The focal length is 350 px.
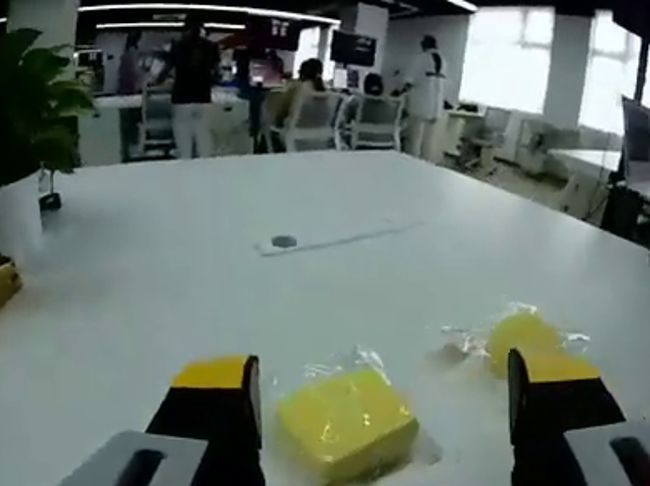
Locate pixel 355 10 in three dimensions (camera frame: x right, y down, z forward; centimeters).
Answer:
(43.9, -431.4, 556.1)

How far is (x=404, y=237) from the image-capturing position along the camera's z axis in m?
0.607

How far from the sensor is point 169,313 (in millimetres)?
377

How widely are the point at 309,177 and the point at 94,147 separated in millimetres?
2508

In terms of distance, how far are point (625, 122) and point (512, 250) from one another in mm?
549

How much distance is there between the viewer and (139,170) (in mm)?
856

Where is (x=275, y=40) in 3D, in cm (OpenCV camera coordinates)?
(-55.8, -197.0, 307.8)

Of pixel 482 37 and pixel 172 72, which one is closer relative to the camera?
pixel 172 72

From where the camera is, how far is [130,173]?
2.689ft

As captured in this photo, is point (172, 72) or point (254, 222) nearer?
point (254, 222)

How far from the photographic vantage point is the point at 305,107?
2595 mm

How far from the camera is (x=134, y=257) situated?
1.559 ft

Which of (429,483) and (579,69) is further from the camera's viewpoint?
(579,69)

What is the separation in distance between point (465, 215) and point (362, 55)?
3.437 meters

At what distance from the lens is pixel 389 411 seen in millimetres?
238

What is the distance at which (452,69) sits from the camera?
5.192 meters

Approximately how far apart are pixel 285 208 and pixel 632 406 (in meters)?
0.650

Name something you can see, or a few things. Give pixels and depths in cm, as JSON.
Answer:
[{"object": "square block", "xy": [345, 423], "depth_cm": 22.7}, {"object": "white table", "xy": [177, 260], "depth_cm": 48.4}, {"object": "round block", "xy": [524, 333], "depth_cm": 31.2}]
